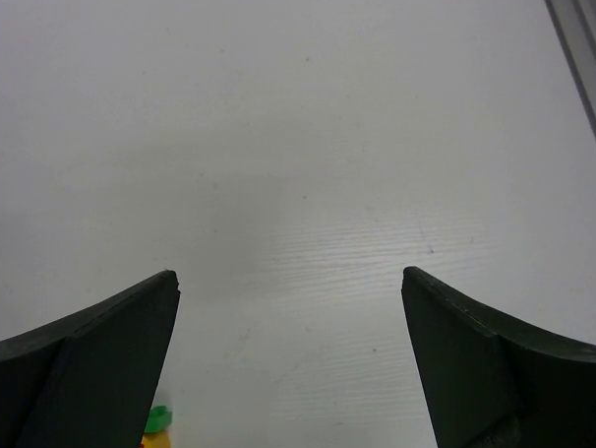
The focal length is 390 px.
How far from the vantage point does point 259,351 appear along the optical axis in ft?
1.06

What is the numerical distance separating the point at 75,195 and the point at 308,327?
10.04 inches

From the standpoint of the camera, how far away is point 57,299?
1.129 feet

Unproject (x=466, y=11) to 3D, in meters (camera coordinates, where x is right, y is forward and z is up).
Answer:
(0.182, 0.415, 0.230)

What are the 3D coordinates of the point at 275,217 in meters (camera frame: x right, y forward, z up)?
(-0.020, 0.356, 0.006)

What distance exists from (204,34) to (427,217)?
30.5cm

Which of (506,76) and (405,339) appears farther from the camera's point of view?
(506,76)

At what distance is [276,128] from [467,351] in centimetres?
32.6

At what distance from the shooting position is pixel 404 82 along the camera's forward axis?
1.287ft

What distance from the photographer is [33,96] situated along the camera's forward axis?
0.41 meters

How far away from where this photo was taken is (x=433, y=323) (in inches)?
4.38

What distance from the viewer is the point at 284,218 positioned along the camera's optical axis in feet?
1.17

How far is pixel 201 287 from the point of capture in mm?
341

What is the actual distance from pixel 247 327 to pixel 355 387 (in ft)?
0.33

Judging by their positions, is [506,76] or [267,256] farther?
[506,76]

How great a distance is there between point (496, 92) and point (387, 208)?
16.9 centimetres

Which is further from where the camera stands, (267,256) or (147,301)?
(267,256)

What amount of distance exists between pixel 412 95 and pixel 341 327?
0.24 metres

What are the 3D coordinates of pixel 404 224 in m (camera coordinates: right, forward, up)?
(0.096, 0.348, 0.000)

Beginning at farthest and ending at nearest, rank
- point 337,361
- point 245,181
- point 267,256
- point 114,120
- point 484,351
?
point 114,120, point 245,181, point 267,256, point 337,361, point 484,351

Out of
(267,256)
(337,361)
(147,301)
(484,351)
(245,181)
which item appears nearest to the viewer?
(484,351)

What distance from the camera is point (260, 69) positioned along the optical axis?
40.6 cm

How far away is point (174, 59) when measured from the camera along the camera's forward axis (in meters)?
0.41
